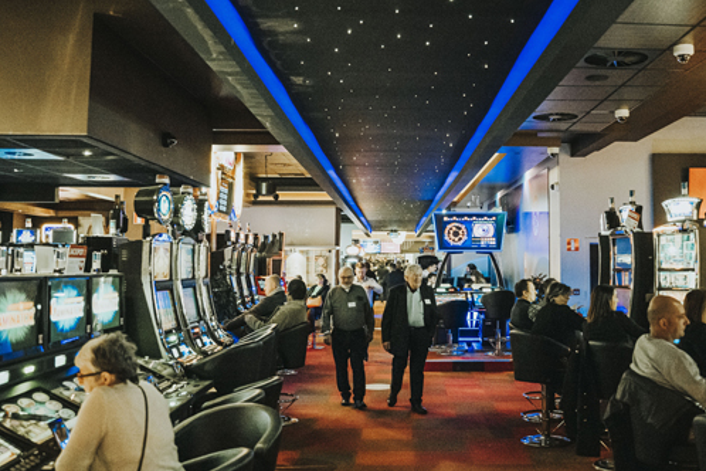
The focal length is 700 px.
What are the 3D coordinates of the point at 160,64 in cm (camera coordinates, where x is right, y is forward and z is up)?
(-160, 600, 144)

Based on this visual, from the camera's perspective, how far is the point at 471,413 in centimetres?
619

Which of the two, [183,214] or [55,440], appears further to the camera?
[183,214]

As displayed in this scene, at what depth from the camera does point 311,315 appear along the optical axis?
11789 millimetres

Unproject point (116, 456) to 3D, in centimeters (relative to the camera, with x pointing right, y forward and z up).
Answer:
(-74, 236, -70)

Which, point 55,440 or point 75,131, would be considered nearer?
point 55,440

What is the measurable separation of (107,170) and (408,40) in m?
3.89

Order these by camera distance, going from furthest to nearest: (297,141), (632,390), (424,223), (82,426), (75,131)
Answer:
(424,223) → (297,141) → (75,131) → (632,390) → (82,426)

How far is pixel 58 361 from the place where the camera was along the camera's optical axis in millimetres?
3218

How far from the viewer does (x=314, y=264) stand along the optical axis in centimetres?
1866

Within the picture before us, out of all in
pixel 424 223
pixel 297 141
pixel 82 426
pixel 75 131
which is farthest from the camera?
pixel 424 223

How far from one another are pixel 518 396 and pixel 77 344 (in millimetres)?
4720

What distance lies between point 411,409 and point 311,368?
115 inches

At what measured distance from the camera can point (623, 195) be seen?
9314mm

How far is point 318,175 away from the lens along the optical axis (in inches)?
359

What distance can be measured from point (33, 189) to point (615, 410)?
8426 mm

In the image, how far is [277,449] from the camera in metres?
2.76

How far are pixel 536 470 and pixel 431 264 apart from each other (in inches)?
314

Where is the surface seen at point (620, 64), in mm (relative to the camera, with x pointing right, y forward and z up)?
(2278, 5704, 1455)

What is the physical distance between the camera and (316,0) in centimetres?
369

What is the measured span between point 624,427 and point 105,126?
3861 millimetres

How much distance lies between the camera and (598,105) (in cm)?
726
